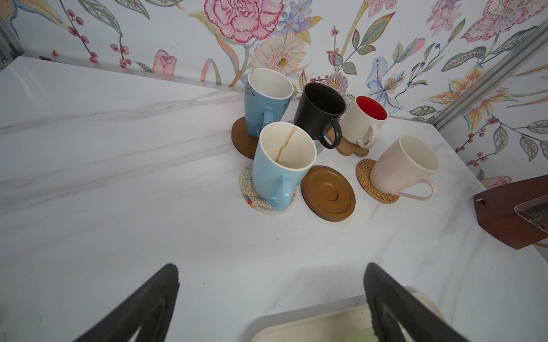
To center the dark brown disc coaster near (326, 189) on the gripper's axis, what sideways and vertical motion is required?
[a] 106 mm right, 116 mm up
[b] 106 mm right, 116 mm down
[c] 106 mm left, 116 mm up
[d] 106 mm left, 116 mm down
b
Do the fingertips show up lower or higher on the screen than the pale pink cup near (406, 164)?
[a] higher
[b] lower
b
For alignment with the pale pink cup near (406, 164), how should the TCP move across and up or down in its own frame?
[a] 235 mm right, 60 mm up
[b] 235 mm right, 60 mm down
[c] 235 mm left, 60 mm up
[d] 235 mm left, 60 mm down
b
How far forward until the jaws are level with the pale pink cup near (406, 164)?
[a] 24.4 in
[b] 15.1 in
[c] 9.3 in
c
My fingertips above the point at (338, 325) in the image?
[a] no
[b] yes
b
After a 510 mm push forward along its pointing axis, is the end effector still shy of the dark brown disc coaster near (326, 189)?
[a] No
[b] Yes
a
